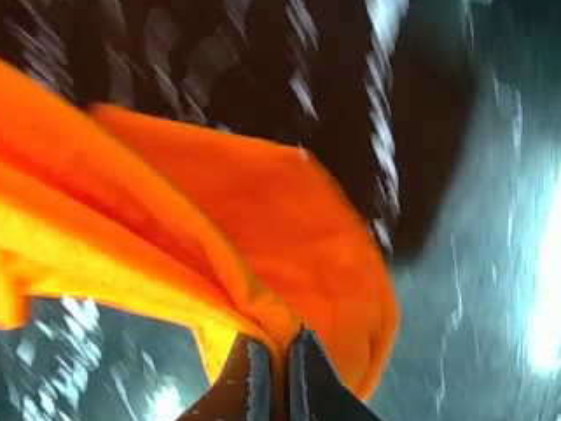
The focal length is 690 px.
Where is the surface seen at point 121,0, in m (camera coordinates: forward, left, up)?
(0.338, 0.077, 0.101)

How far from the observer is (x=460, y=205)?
296 millimetres

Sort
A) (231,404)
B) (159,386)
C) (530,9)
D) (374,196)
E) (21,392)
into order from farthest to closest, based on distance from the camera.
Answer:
(21,392)
(159,386)
(374,196)
(530,9)
(231,404)

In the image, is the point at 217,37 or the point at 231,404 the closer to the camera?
the point at 231,404

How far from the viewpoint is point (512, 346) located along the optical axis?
305 millimetres

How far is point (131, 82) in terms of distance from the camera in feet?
1.149

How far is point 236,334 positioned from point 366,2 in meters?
0.192

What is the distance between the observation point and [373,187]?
0.311m

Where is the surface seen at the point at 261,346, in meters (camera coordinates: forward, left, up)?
(0.127, 0.004, -0.025)

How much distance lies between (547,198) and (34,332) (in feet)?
1.076

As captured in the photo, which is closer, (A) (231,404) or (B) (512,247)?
(A) (231,404)

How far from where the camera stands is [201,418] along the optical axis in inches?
3.61

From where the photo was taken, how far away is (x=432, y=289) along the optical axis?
314mm

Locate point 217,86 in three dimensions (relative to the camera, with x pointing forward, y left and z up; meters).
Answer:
(0.330, 0.030, 0.058)

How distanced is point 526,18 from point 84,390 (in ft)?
1.122

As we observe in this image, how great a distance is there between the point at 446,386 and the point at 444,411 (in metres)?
0.014

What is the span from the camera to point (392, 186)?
0.307 metres

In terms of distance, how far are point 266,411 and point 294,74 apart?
23.4 cm

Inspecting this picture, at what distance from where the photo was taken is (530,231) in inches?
11.28

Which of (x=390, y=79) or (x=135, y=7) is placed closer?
(x=390, y=79)

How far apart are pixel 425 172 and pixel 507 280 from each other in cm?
6.0

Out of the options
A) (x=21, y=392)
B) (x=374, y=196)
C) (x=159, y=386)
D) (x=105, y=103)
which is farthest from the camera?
(x=21, y=392)

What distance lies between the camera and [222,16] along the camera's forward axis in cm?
31.7
